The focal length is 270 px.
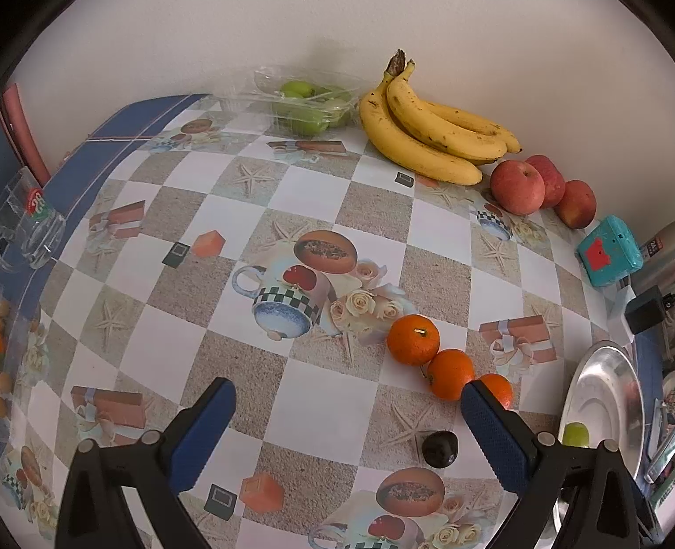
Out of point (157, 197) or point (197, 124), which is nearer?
point (157, 197)

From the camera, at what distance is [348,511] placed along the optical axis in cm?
12.8

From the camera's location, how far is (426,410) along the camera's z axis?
0.558 ft

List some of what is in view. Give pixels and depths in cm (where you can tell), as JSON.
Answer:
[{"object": "glass mug", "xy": [27, 224]}, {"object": "dark fruit", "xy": [439, 449], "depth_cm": 14.0}]

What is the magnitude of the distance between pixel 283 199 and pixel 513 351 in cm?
25.5

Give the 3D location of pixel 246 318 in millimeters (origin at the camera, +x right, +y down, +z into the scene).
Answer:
(-68, 32, 191)

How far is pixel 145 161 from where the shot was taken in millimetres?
264

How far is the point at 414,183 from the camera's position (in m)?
0.281

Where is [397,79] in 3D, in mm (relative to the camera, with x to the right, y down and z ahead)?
(69, -237, 257)

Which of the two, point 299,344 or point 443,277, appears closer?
point 299,344

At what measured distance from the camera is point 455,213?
265 mm

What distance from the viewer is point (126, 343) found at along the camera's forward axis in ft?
0.547

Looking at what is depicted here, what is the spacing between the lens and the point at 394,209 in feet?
0.836

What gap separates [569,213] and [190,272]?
0.489 meters

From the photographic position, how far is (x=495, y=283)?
22.9 centimetres

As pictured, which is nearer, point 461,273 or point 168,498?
point 168,498

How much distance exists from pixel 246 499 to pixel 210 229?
22.1 cm

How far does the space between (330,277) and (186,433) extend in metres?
0.164
